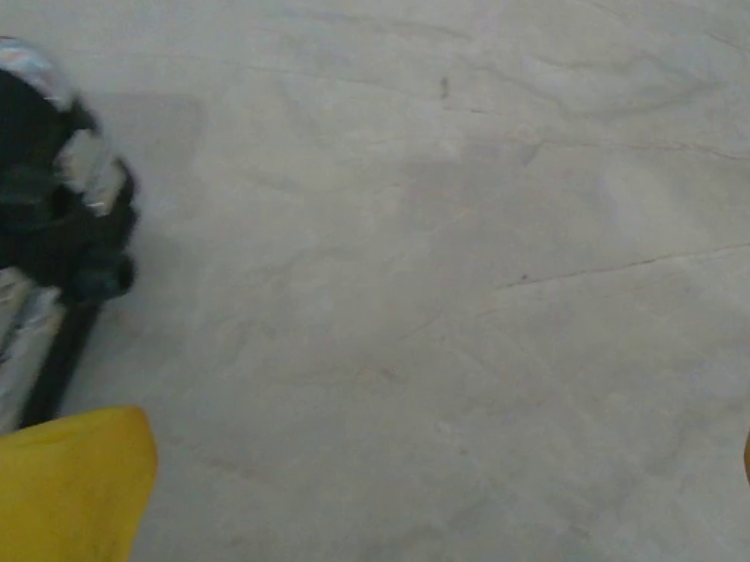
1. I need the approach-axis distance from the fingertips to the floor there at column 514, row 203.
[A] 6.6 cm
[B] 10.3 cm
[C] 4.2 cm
B
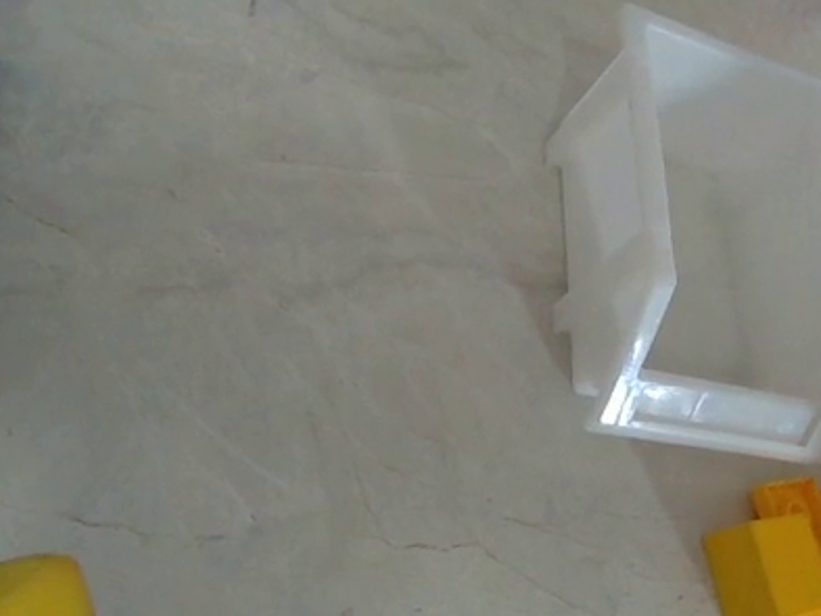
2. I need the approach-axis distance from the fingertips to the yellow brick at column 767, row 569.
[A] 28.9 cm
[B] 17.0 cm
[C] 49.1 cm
B
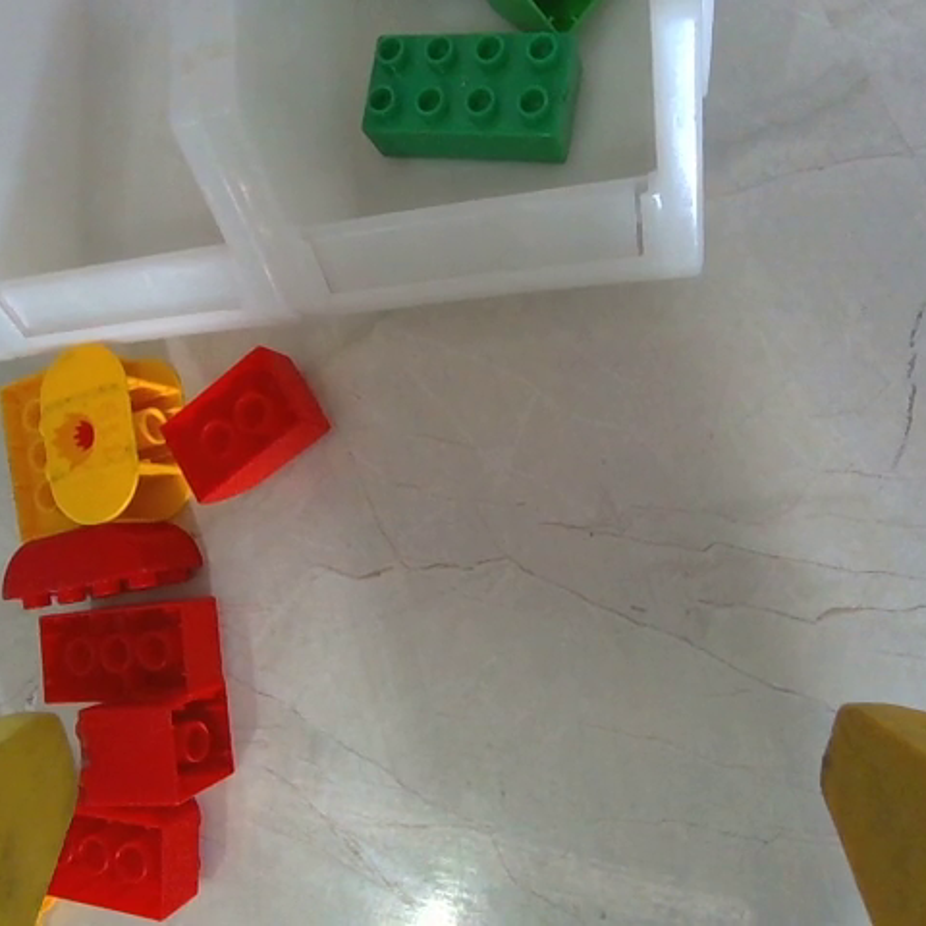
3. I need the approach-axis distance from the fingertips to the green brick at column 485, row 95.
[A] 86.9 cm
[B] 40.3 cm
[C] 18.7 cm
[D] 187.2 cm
C
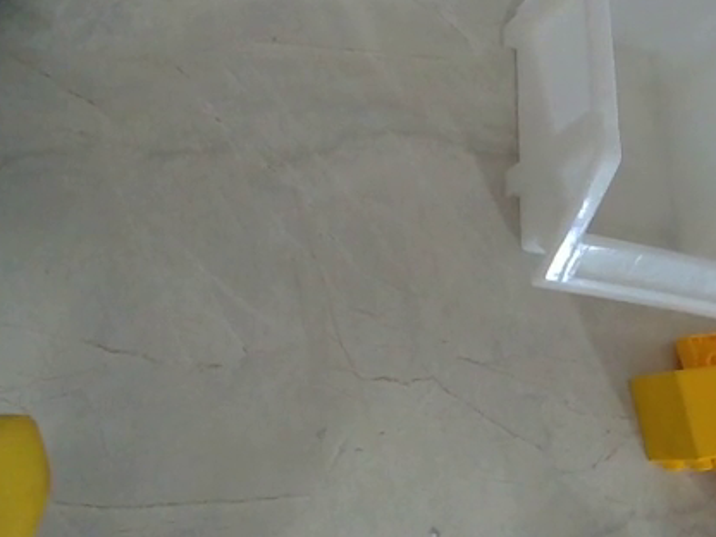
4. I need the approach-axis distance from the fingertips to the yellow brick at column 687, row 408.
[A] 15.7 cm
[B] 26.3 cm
A
